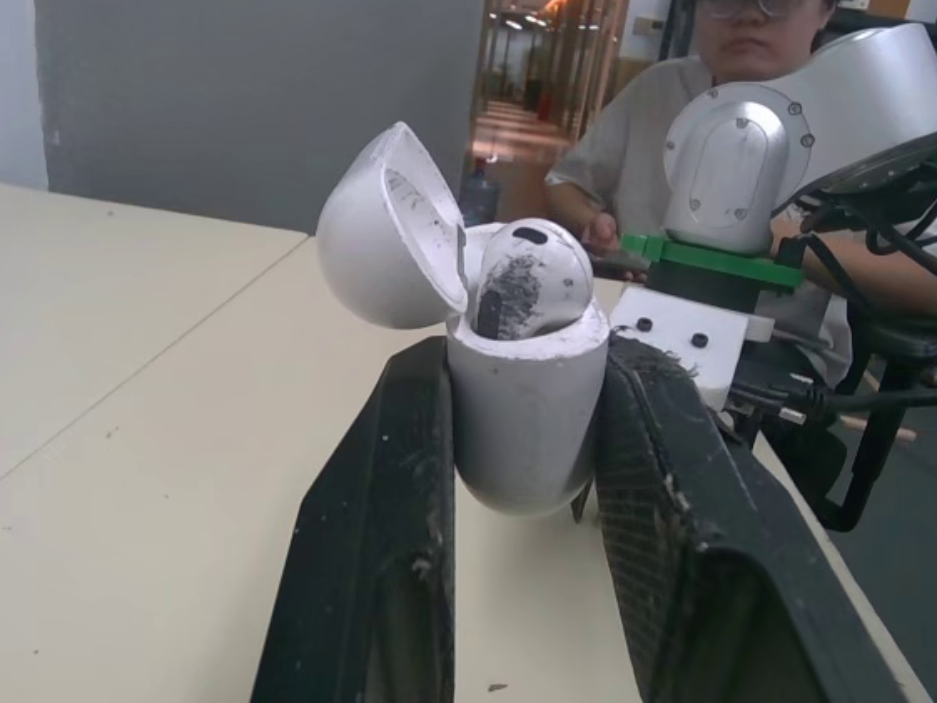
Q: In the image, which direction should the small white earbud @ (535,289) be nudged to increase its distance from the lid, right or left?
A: right
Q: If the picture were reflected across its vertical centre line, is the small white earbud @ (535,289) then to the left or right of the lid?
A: left
